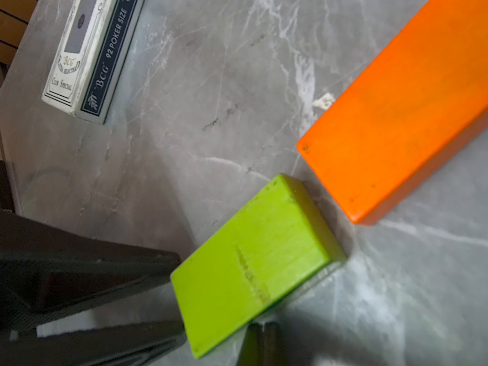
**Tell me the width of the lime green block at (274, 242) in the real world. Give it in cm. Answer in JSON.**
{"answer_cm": 2.8}

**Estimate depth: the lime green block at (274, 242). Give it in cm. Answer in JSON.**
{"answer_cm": 9.0}

